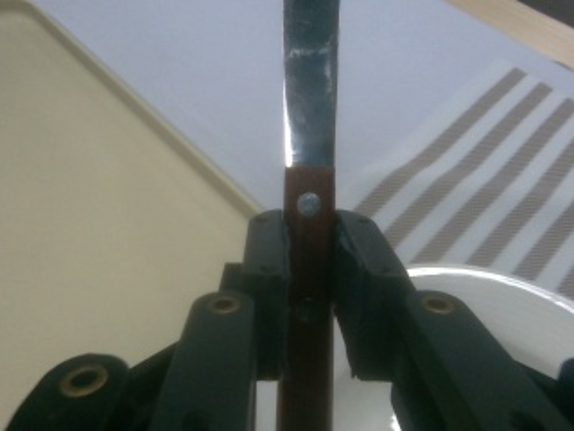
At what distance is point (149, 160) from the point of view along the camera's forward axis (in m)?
0.250

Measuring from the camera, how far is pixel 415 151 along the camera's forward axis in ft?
0.891

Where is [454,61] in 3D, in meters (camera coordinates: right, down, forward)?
(0.137, -0.126, 0.323)

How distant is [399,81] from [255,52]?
117 mm

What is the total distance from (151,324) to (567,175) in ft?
0.925

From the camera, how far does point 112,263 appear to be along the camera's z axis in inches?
8.41

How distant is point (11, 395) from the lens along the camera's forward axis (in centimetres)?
17.9

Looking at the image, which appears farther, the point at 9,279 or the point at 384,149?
the point at 384,149

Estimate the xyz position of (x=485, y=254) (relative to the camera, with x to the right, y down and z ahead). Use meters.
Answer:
(0.117, 0.023, 0.234)

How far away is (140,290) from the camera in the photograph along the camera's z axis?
20.7 centimetres

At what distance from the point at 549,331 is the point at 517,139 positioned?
155 millimetres

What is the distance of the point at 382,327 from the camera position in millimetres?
74

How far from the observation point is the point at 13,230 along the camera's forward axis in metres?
0.219

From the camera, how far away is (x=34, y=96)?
0.893ft

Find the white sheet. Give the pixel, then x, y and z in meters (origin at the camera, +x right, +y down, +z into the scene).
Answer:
(191, 81), at (-0.073, -0.102, 0.294)

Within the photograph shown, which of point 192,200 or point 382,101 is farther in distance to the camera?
point 382,101

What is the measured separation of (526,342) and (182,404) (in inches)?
7.34

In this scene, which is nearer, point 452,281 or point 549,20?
point 452,281
